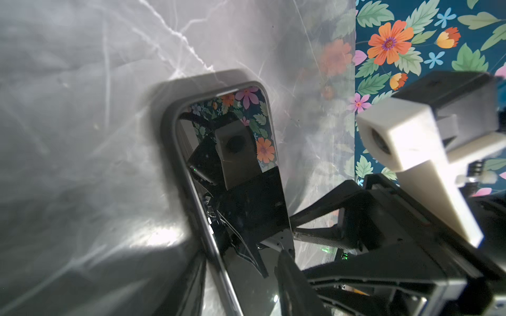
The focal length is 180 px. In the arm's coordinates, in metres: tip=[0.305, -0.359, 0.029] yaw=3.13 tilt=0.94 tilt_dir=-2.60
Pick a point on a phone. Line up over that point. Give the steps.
Phone: at (222, 208)
Going straight down, the gripper lands at: (230, 256)
Error right in the picture ≈ -0.007 m
Error up in the picture ≈ 0.027 m
Picture right, in the arm's axes = (cos(yaw), sin(yaw)) = (cos(3.13), sin(3.13)) = (-1.000, 0.012)
Picture up, in the arm's axes = (-sin(yaw), cos(yaw)) = (-0.012, -1.000)
Move = error right × picture right + error up × picture up = -0.007 × (-1.000, 0.012) + 0.027 × (-0.012, -1.000) = (0.007, -0.027) m
Goal = tip + move = (0.305, -0.359) + (0.007, -0.027) = (0.312, -0.386) m
Distance to move = √(0.007² + (-0.027)²) = 0.028 m
Lined up before the move (within 0.02 m)? 0.028 ≥ 0.02, so no
